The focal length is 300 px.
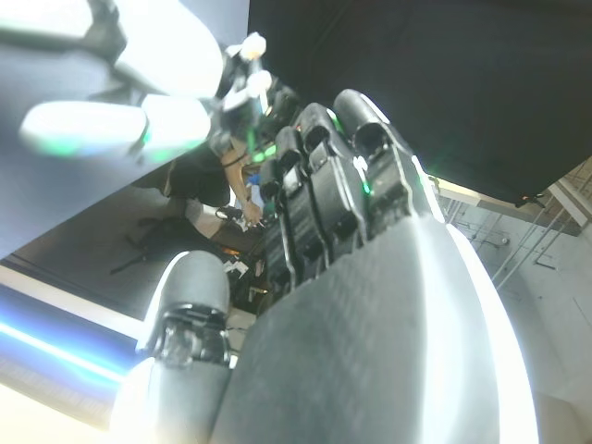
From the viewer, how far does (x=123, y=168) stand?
1.357 ft

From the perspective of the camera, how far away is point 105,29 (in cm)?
17.7

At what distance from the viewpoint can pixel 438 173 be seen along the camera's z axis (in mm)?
951

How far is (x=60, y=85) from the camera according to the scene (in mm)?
287
